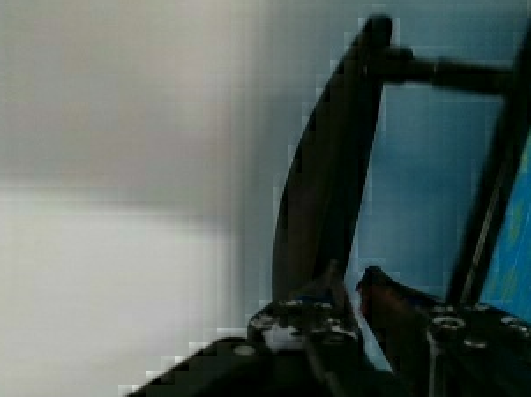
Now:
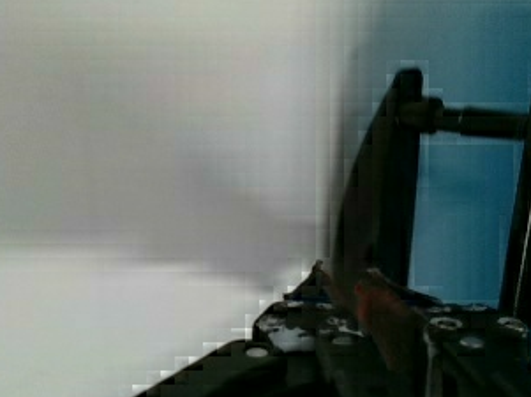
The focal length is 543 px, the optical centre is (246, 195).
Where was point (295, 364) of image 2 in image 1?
on the gripper
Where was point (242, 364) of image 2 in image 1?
on the gripper
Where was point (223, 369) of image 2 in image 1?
on the gripper
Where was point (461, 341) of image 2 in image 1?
on the gripper
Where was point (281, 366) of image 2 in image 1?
on the gripper
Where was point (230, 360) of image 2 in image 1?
on the gripper
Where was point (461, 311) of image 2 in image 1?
on the gripper
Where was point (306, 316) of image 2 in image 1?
on the gripper
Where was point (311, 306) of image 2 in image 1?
on the gripper
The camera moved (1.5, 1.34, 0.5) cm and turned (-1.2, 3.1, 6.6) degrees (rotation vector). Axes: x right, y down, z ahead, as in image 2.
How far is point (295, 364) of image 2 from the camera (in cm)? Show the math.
Match in image 1: it moves with the camera, so can't triangulate
Depth ≈ 10.5 cm
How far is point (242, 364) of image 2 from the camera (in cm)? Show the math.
Match in image 1: it moves with the camera, so can't triangulate
Depth ≈ 10.3 cm
